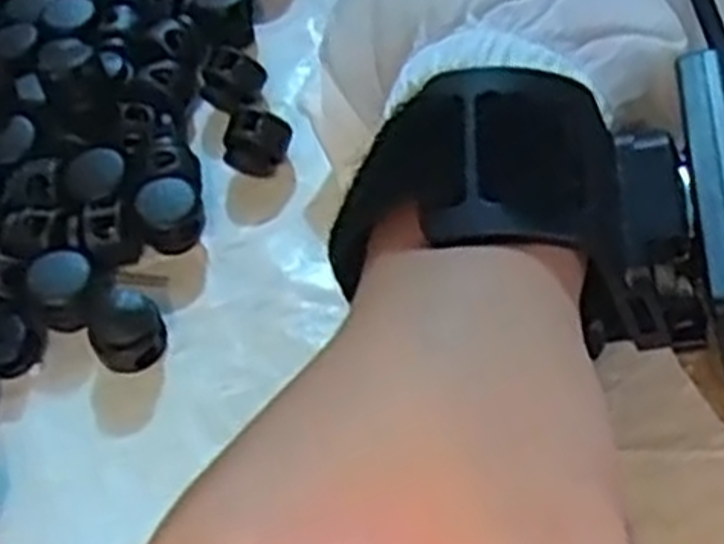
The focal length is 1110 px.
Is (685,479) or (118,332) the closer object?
(685,479)

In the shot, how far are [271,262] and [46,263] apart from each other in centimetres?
5.4

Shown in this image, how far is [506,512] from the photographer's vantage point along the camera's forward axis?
147 mm

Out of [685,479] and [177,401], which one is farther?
[177,401]

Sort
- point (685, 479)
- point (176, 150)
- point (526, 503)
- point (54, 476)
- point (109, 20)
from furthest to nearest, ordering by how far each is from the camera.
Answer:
1. point (109, 20)
2. point (176, 150)
3. point (54, 476)
4. point (685, 479)
5. point (526, 503)

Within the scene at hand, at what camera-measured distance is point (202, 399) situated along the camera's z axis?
0.263 m

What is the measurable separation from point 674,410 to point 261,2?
187 mm

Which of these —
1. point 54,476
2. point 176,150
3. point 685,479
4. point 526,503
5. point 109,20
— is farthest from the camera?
point 109,20

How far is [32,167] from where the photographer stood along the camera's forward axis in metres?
0.296

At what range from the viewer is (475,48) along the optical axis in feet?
0.745

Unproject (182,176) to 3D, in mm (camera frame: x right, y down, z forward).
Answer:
(-46, -24, 287)

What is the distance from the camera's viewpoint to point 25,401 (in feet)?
0.880

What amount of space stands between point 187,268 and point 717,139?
0.139 meters

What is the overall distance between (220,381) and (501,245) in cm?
10.0

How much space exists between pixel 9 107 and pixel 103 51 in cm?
3.2

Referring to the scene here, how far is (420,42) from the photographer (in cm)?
23.8

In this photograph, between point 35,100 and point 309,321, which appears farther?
point 35,100

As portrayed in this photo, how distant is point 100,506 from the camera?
250 mm

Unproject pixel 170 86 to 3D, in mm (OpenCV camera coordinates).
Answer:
(-53, -51, 310)

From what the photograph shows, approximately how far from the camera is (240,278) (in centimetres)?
28.4

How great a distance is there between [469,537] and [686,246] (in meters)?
0.086

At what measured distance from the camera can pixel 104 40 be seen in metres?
0.325

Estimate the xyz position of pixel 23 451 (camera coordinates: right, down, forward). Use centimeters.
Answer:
(-7.6, 4.1, 26.0)
